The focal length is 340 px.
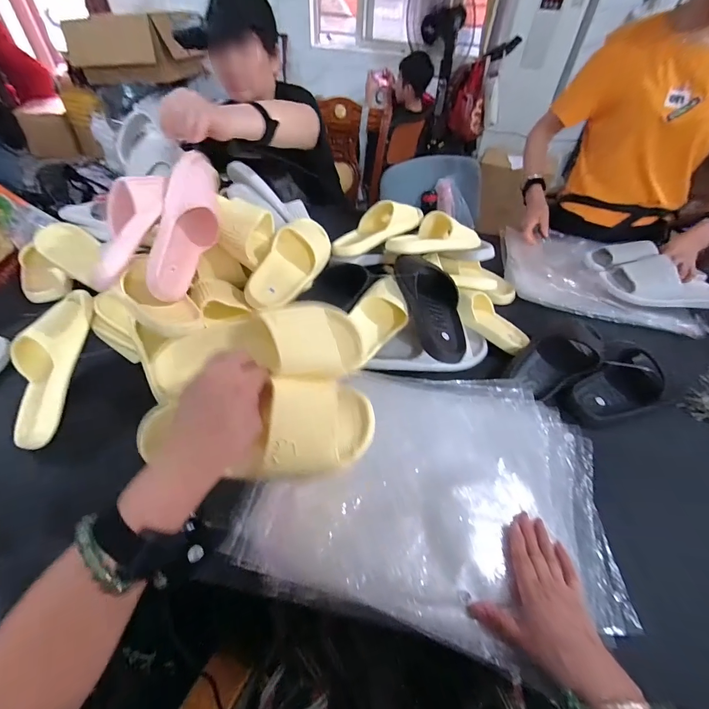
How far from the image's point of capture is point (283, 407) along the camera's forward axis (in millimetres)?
346

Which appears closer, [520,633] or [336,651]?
[520,633]

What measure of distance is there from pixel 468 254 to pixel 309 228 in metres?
0.367

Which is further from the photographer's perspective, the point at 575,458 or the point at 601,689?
the point at 575,458

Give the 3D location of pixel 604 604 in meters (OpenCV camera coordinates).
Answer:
(0.297, 0.296, 0.405)

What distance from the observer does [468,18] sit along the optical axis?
6.351 feet

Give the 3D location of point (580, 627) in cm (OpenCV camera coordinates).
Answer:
(23.7, 28.6, 35.8)

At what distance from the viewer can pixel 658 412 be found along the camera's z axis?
2.108ft

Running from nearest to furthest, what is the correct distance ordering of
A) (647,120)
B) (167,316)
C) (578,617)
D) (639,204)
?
(578,617), (167,316), (647,120), (639,204)

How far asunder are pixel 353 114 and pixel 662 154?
108.9 cm

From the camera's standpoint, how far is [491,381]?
0.587m

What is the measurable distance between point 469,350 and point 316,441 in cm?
40.0

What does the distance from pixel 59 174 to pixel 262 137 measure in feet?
2.630

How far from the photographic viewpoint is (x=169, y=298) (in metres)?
0.526

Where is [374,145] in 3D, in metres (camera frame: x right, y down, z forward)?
(0.087, -0.917, 1.503)

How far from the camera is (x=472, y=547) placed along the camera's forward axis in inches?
17.30

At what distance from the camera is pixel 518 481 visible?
49.1cm

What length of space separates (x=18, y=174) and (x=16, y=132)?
165mm

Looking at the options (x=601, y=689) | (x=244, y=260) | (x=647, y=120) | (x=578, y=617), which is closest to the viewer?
(x=601, y=689)

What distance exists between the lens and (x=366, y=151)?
1.518 m

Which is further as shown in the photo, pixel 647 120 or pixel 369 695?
pixel 647 120

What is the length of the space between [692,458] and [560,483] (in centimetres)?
35.3

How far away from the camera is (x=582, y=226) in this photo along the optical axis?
1.026 metres
